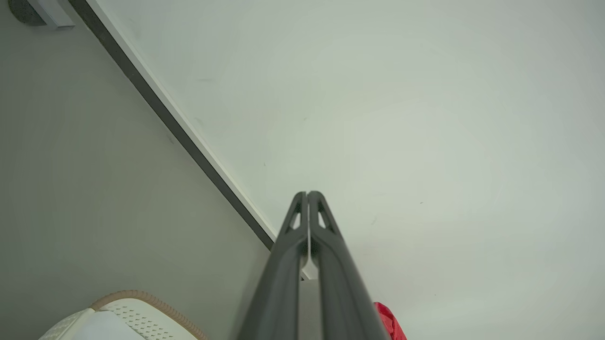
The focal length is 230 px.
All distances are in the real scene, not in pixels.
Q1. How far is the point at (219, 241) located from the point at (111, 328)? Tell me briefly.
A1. Straight-line distance, the point at (219, 241) to the point at (111, 328): 379mm.

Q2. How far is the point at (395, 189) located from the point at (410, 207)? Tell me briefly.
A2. Straight-line distance, the point at (395, 189) to the point at (410, 207): 93mm.

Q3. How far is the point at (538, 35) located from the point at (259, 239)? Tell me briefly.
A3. Straight-line distance, the point at (538, 35) to the point at (259, 239): 986mm.

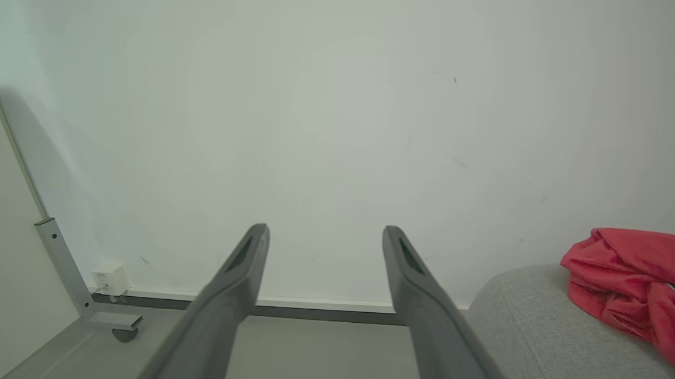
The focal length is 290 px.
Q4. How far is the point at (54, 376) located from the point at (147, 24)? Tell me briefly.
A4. Straight-line distance, the point at (54, 376) to the point at (147, 24): 915mm.

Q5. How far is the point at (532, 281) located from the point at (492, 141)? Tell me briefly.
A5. Straight-line distance, the point at (532, 281) to the point at (492, 141): 300mm.

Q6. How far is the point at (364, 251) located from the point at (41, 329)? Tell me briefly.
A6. Straight-line distance, the point at (364, 251) to the point at (41, 329): 861mm.

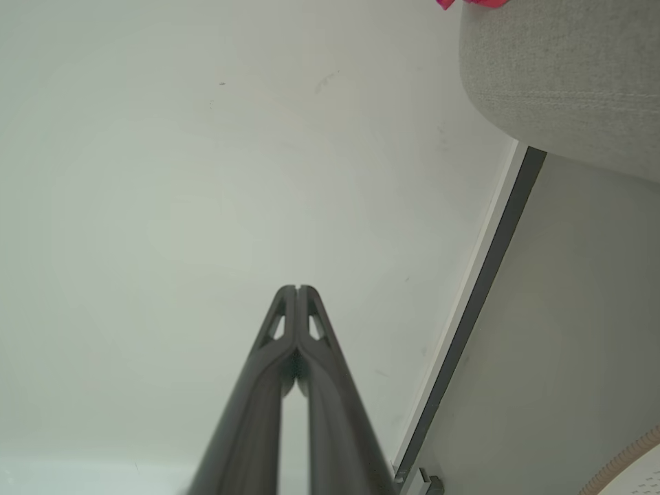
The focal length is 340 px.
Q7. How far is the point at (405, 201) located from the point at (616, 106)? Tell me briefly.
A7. Straight-line distance, the point at (405, 201) to the point at (616, 106): 467mm.

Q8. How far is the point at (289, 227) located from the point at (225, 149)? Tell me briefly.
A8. Straight-line distance, the point at (289, 227) to the point at (225, 149): 181mm.

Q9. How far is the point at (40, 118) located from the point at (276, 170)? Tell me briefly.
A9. Straight-line distance, the point at (40, 118) to the point at (276, 170): 392mm.

